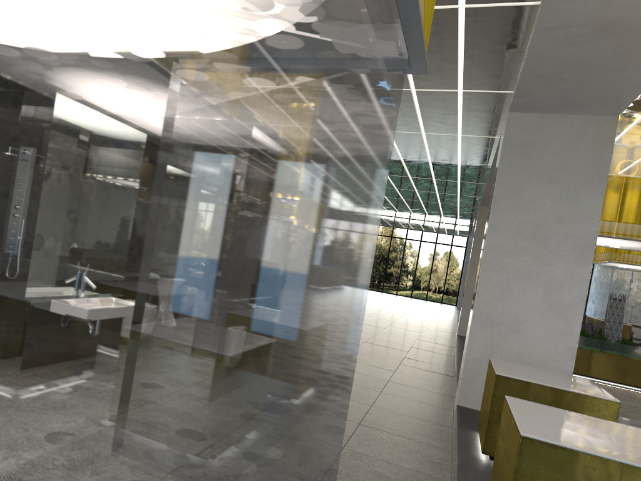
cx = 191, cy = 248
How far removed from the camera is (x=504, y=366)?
755 centimetres

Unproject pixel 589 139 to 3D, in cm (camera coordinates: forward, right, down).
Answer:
(903, 675, -184)

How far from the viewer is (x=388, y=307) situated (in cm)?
3058

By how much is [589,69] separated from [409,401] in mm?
5759

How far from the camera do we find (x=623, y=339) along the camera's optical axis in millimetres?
15755

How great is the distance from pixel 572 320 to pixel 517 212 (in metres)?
2.02

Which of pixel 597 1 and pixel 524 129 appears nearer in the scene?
pixel 597 1

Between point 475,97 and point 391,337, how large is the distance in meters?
9.15

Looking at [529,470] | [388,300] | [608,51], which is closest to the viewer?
[529,470]

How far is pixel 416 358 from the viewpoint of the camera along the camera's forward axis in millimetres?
14172

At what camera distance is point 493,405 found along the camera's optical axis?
6.81m

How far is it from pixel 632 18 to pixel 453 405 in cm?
655

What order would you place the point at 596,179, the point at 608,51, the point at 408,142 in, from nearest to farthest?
the point at 608,51
the point at 596,179
the point at 408,142

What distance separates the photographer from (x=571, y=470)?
4.00 metres

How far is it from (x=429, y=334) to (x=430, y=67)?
44.2ft

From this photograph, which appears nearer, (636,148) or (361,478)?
(361,478)

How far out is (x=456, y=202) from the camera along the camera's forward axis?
2577cm

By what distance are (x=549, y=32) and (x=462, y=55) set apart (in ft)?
8.39

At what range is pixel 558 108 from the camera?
8.99m

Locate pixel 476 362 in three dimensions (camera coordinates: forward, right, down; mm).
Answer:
(9609, 5137, 2044)

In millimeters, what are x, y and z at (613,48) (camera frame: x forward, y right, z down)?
(6561, 5205, -2456)

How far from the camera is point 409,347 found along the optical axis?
52.3 ft

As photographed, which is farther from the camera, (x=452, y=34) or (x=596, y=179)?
(x=596, y=179)
